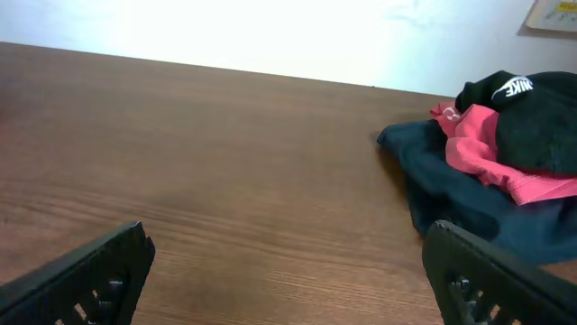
In which lateral direction, left or right, does the navy garment at (x=532, y=228) sit relative to the gripper? right
how far forward must the claw go to be level with the red garment at (x=470, y=129)
I need it in cm. A rough figure will do. Digits only. 23
How far is the red garment at (x=470, y=129) laterally from where the fingertips are (cm)? A rough figure will do. right 20
Project the fingertip-to-navy garment at (x=532, y=228) vector onto the approach axis: how long is it (cm)? A rough figure will do. Digits only. 14
